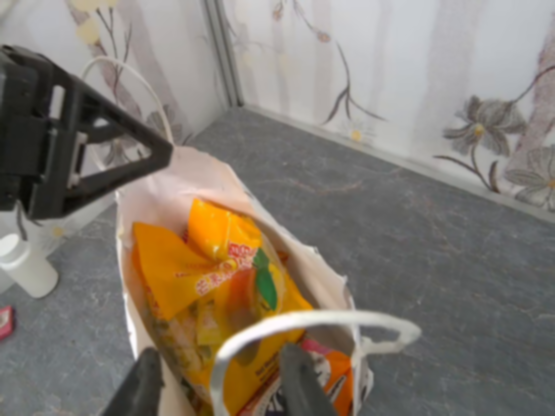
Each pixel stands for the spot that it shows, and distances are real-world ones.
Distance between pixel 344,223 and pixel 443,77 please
24.2 centimetres
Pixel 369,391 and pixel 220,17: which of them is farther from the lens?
Pixel 220,17
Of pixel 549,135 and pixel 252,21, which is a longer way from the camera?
Pixel 252,21
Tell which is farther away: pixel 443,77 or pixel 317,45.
Pixel 317,45
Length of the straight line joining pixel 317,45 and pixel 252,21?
15.1 centimetres
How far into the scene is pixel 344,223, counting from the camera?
55.3 centimetres
